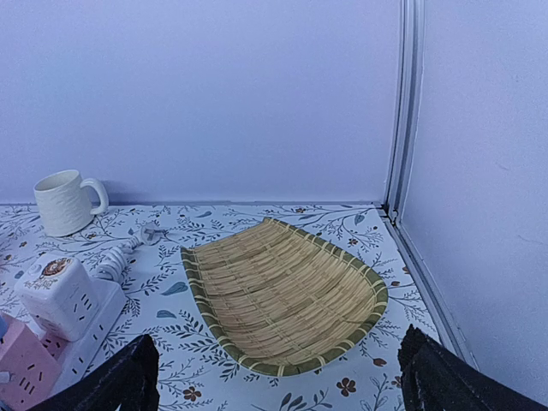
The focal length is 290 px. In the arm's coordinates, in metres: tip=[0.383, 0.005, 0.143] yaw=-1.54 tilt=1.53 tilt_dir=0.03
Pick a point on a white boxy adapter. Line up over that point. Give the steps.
White boxy adapter: at (56, 295)
Where the gripper would land: below the picture
Error right in the picture ≈ -0.176 m
Error up in the picture ≈ 0.066 m
Picture right, in the arm's axes = (cos(yaw), sin(yaw)) = (cos(-1.54), sin(-1.54)) = (0.031, -1.000)
Picture up, in the arm's axes = (-sin(yaw), cos(yaw)) = (1.000, 0.031)
Move = error right * picture right + error up * picture up = -0.176 * (0.031, -1.000) + 0.066 * (1.000, 0.031) = (0.061, 0.178) m
New position = tip + move = (0.383, 0.005) + (0.061, 0.178) = (0.444, 0.183) m
Length of the move = sqrt(0.061^2 + 0.178^2) = 0.188 m
Lined up before the move (within 0.02 m)? 0.188 >= 0.02, so no
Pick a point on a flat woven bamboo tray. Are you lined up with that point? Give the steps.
Flat woven bamboo tray: at (282, 295)
Where the gripper would land: below the picture
Error right in the picture ≈ 0.004 m
Error up in the picture ≈ 0.158 m
Picture right, in the arm's axes = (cos(yaw), sin(yaw)) = (cos(-1.54), sin(-1.54)) = (0.031, -1.000)
Picture up, in the arm's axes = (-sin(yaw), cos(yaw)) = (1.000, 0.031)
Move = error right * picture right + error up * picture up = 0.004 * (0.031, -1.000) + 0.158 * (1.000, 0.031) = (0.158, 0.001) m
New position = tip + move = (0.383, 0.005) + (0.158, 0.001) = (0.541, 0.006) m
Length of the move = sqrt(0.158^2 + 0.001^2) = 0.158 m
Lined up (within 0.02 m)? 0.158 >= 0.02, so no
